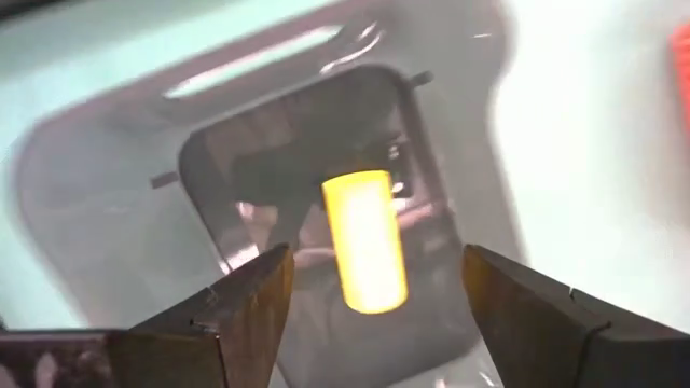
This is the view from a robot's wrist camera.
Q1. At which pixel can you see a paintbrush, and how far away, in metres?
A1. No paintbrush in view, so I can't say.

Q2. Taking depth into account, what's the distance between the surface at <39, 213> and the surface at <140, 161>?
A2. around 0.057 m

Q3. Which one is deeper in the image, the surface at <346, 345> or the surface at <556, 370>?
A3. the surface at <346, 345>

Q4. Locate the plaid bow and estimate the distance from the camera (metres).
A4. I can't tell, because I don't see any plaid bow.

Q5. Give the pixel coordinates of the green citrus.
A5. I'd need a view that shows the green citrus, and this one doesn't.

